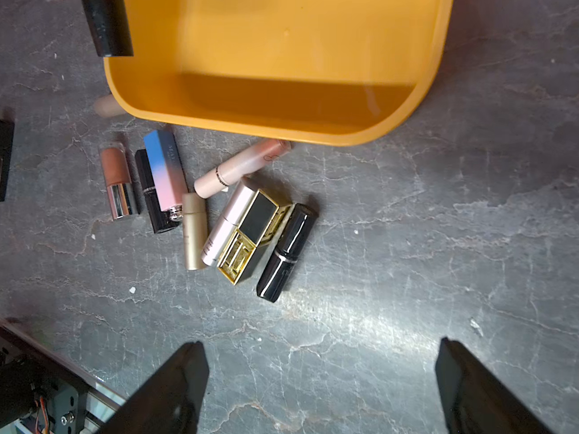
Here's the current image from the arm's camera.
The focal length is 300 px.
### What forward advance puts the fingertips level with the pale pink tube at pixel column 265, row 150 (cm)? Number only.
16.4

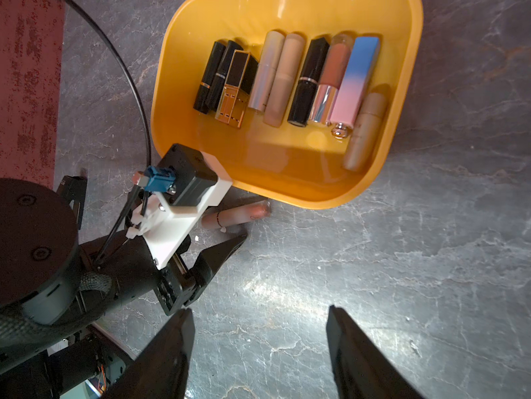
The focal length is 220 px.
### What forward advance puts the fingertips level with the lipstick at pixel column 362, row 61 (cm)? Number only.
16.0

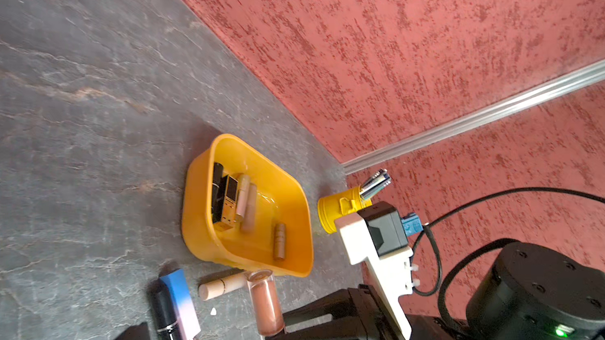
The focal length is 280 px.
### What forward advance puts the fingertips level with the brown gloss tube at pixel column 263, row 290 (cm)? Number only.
9.6

